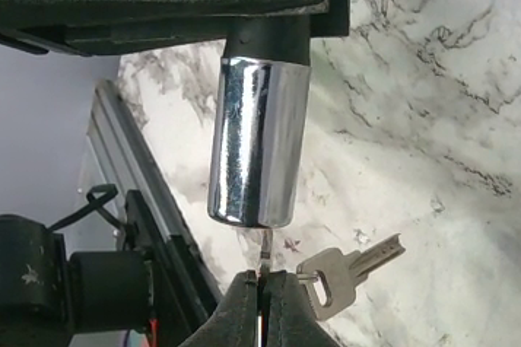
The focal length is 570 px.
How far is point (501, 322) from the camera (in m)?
0.185
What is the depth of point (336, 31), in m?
0.140
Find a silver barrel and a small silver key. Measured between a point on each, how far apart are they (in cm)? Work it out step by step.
Silver barrel: pixel (263, 94), depth ≈ 12.8 cm
Small silver key: pixel (340, 273), depth ≈ 15.7 cm
Difference in the image plane ≈ 4.8 cm
Depth difference = 15.7 - 12.8 = 2.9 cm
Distance = sqrt(difference in the image plane^2 + depth difference^2) = sqrt(4.8^2 + 2.9^2) = 5.6 cm
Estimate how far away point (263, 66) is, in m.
0.127
